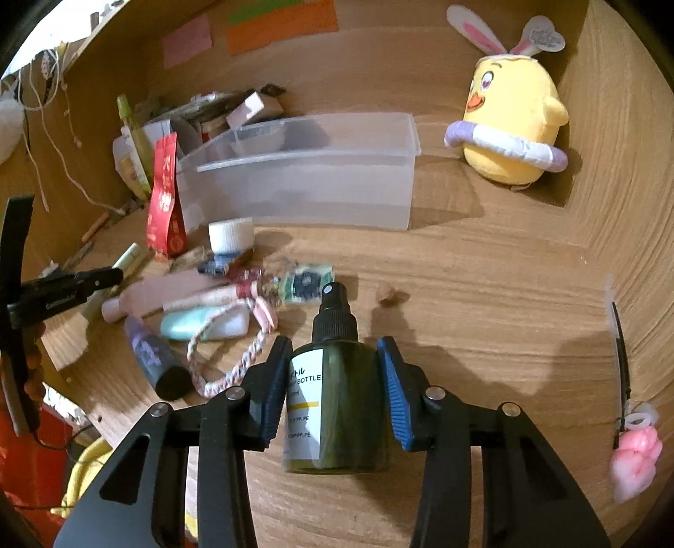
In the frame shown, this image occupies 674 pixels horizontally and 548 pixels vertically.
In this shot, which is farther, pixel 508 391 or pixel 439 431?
pixel 508 391

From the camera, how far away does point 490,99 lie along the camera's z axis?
0.191 m

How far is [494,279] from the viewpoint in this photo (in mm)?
167

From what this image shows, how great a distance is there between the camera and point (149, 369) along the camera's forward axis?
117 millimetres

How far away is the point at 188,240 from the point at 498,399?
312mm

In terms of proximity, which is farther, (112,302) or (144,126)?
(144,126)

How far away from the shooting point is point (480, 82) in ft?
0.655

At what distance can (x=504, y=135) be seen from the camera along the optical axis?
184 mm

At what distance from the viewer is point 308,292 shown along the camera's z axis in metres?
0.167

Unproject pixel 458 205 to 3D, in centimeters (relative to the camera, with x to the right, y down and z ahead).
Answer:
(13.1, -7.7, 23.9)

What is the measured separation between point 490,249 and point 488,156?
11.9cm

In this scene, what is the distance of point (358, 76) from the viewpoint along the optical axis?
316 millimetres

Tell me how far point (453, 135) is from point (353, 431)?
305mm

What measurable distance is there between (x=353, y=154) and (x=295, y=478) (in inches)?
8.04

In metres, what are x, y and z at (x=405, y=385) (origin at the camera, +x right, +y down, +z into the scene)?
(0.024, 0.035, 0.079)

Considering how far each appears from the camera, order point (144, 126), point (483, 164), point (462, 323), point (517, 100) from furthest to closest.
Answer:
point (144, 126) > point (483, 164) > point (517, 100) > point (462, 323)

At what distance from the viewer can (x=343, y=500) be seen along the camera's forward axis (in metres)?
0.088

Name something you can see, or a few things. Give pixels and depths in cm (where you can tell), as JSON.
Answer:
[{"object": "clear plastic bin", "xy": [303, 186]}, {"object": "pink charm", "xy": [632, 460]}, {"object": "yellow chick plush", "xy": [514, 122], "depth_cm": 18.1}, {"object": "dark green spray bottle", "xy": [337, 396], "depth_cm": 8.2}]
